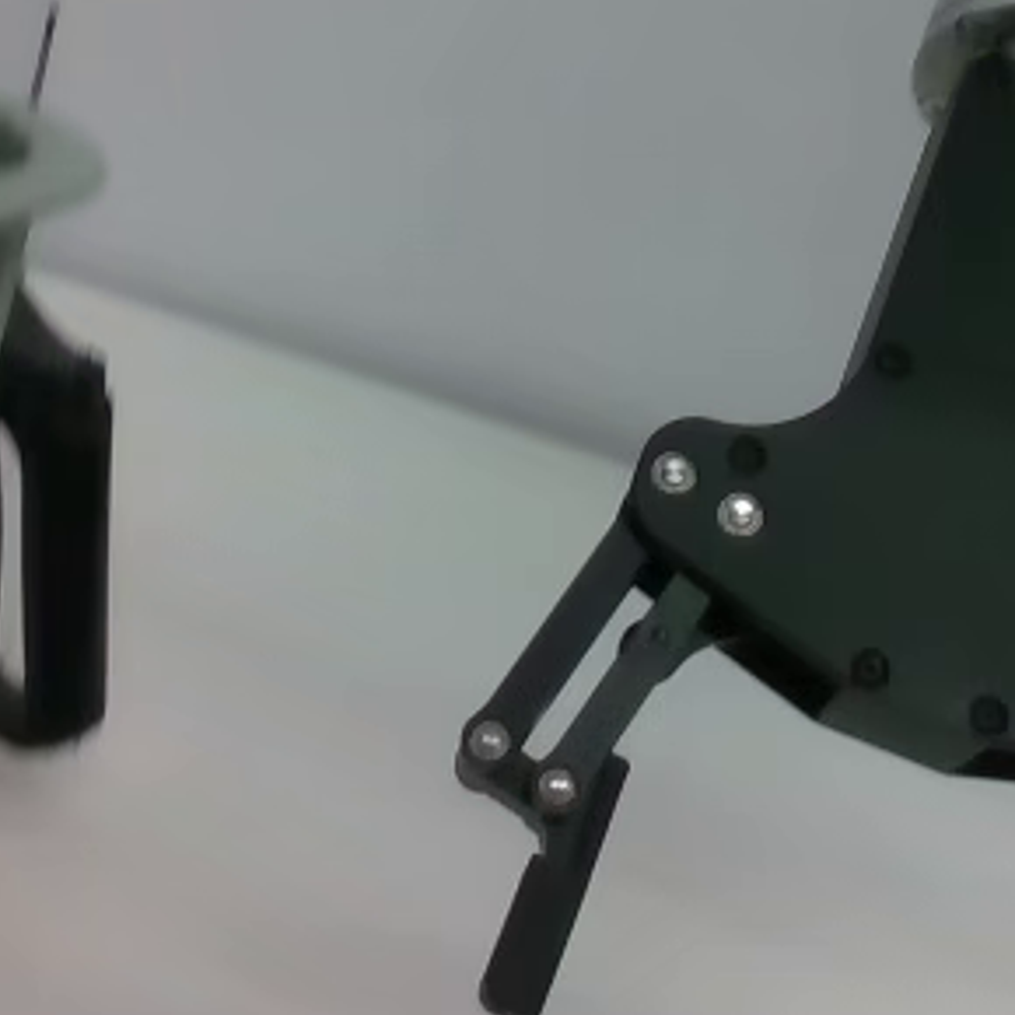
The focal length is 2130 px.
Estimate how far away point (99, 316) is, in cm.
85.0
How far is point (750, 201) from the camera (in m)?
0.850
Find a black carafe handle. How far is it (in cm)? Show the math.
Pixel: (29, 530)
Edges: (7, 741), (62, 339)
Apparent size = √((62 − 7)² + (741 − 339)²) = 406 px
Physical size ≈ 9.3 cm
Depth = focal length × physical size ÷ apparent size = 2130 × 9.3 ÷ 406 = 48.8 cm
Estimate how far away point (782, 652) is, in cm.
27.5
